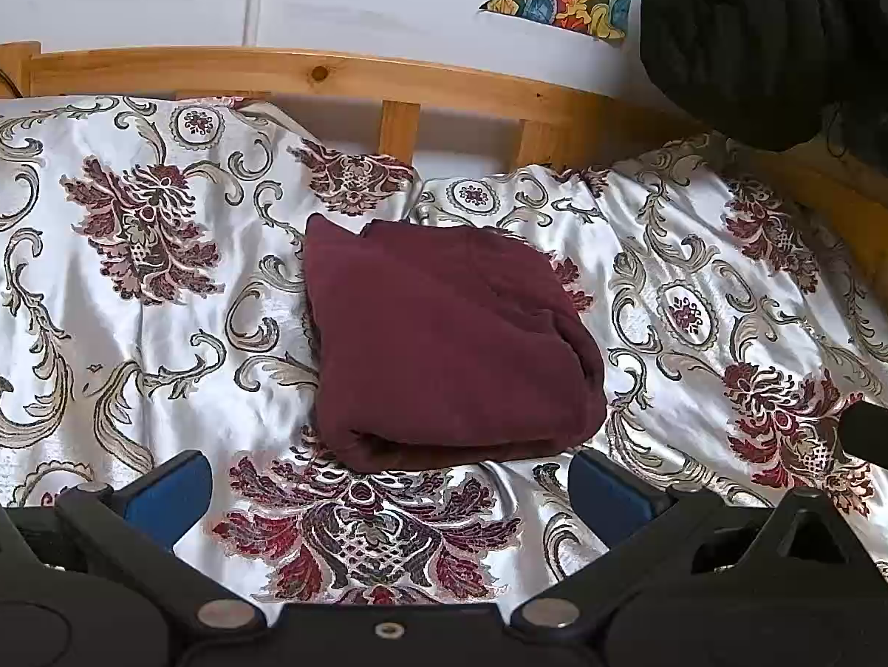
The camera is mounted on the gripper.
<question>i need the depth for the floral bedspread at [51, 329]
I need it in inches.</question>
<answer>around 13.0 inches</answer>
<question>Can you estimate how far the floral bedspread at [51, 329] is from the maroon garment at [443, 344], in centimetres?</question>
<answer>around 27.9 centimetres</answer>
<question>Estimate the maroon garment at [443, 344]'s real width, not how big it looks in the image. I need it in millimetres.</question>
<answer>around 197 millimetres</answer>
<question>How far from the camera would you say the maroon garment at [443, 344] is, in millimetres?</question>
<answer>around 392 millimetres</answer>
